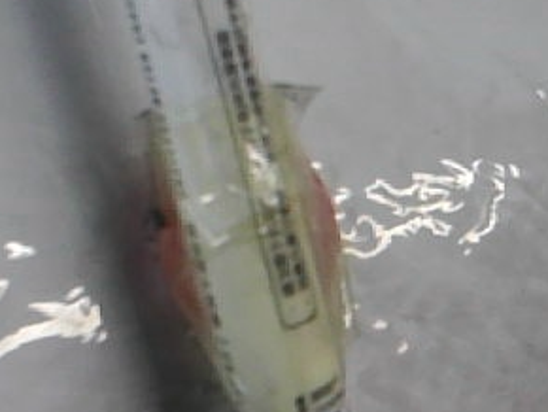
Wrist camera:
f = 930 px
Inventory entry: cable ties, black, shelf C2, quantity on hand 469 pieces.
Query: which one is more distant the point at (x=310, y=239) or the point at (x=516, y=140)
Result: The point at (x=516, y=140).
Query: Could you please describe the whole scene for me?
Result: A long, pale, see-through item with dark printing runs down the middle of a blurry close-up. Something reddish-orange shows on both sides of it, and the grey background is shiny with bright patches of light. A dark, shadowy band runs along the left.
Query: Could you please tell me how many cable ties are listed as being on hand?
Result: There are 469 pieces of cable ties on hand.
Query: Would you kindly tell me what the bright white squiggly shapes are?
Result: They appear to be reflections of light on a shiny surface.
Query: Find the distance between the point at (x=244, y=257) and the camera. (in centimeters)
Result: ~11.0cm.
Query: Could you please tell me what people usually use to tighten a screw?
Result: A screwdriver
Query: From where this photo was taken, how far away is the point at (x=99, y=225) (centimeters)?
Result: ~13.1cm.
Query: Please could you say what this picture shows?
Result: It shows a blurry close-up of a yellowish, translucent item with dark printed markings, with something reddish behind it and a glossy grey background.
